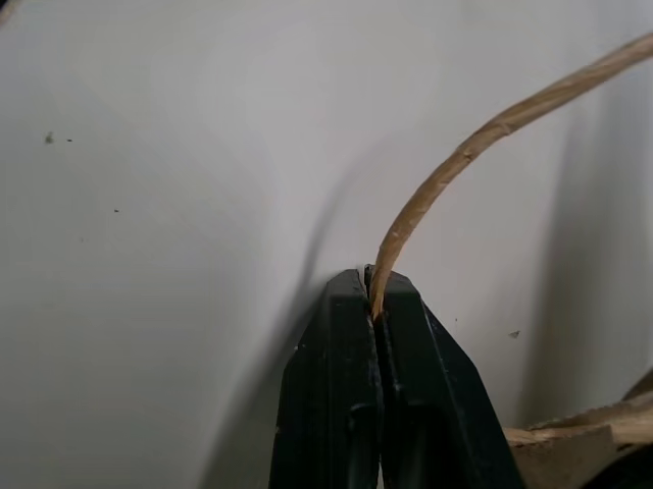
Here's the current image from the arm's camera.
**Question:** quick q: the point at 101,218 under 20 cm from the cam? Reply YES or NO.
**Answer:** YES

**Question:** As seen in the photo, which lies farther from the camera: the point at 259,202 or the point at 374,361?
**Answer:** I think the point at 259,202.

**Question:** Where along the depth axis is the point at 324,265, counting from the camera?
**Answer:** Close to 10.0 cm.

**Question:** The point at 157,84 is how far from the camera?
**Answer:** The camera is 8.2 cm from the point at 157,84.

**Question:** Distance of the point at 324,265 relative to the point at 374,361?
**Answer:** ~3.8 cm

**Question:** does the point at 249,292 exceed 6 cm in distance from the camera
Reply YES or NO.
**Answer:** YES

